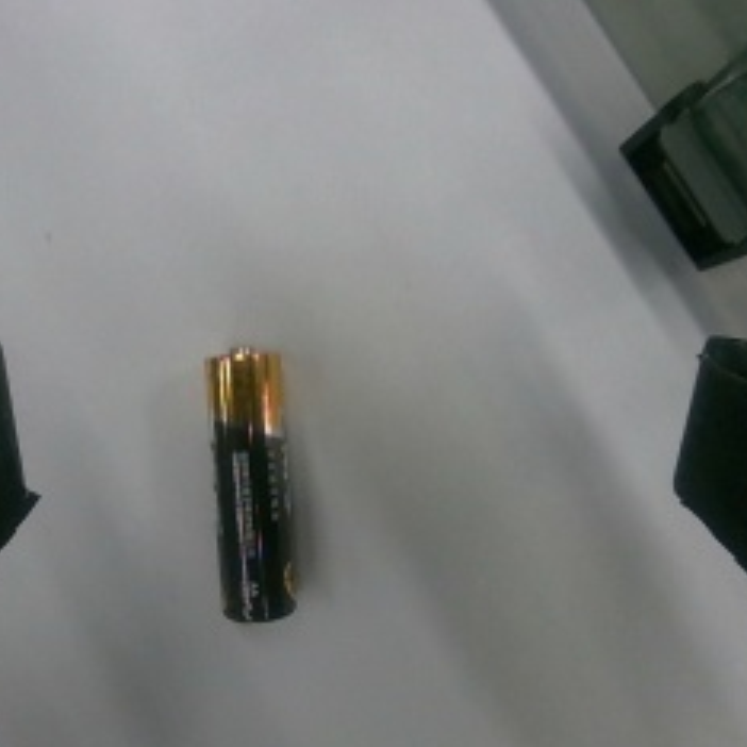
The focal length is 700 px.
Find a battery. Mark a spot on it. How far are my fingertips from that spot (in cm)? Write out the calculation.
Where the fingertips would meet: at (350, 420), depth: about 11.2 cm
Battery: at (256, 483), depth: about 12.5 cm
Forward = object depth - fingertip depth = 12.5 - 11.2 = 1.3 cm
Right of the fingertips: about -1.6 cm
Down from the fingertips: about 1.2 cm
Straight-line distance = sqrt(forward^2 + right^2 + down^2) = sqrt(1.3^2 + (-1.6)^2 + 1.2^2) = 2.4 cm
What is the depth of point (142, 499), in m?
0.141
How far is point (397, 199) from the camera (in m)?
0.132
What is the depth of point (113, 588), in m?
0.143
